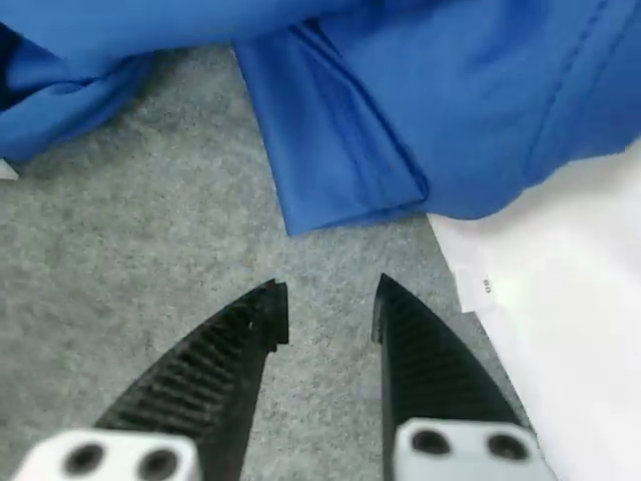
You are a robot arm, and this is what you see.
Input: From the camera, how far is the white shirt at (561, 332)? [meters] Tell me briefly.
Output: The camera is 0.163 m from the white shirt at (561, 332).
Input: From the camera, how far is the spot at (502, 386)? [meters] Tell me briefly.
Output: The camera is 0.180 m from the spot at (502, 386).
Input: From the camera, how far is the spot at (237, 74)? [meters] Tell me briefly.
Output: The camera is 0.155 m from the spot at (237, 74).
